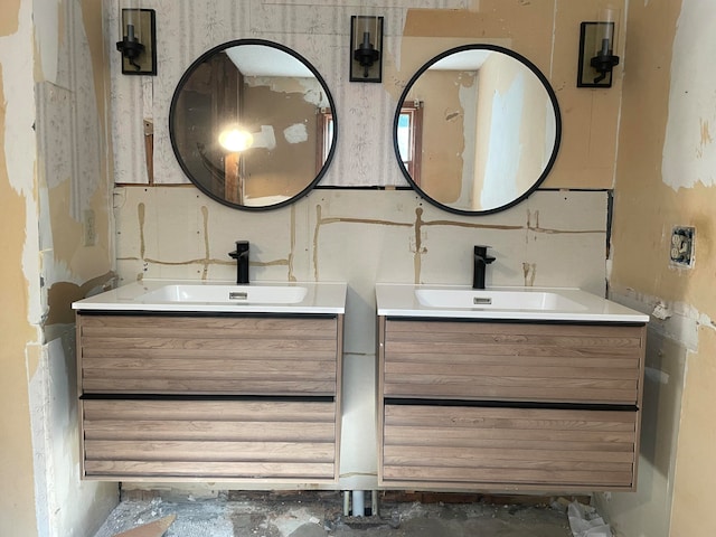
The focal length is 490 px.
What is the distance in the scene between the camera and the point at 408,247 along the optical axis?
2057mm

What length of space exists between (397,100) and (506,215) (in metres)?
0.66

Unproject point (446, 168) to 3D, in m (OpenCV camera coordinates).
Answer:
(0.37, -0.41, 2.00)

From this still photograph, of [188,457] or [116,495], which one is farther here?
[116,495]

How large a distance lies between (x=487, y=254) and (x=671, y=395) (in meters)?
0.81

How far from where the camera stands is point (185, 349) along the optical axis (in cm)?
154

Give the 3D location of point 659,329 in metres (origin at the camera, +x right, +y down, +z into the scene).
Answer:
(1.03, 0.21, 1.66)

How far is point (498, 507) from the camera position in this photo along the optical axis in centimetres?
210

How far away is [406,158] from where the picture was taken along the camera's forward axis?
2008mm

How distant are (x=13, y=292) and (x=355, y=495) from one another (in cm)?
148

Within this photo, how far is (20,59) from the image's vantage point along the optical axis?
1511mm

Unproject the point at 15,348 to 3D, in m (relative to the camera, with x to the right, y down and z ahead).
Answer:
(-1.11, 0.26, 1.58)

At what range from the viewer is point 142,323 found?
60.0 inches

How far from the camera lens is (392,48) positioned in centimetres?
198

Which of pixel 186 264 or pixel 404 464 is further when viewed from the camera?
pixel 186 264

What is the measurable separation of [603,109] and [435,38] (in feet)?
2.44

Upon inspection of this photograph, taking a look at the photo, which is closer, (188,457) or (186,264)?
(188,457)

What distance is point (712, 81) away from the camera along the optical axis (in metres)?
1.42

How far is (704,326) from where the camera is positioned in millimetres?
1435

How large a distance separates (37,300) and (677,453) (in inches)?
82.6

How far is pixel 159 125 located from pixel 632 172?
6.22 ft
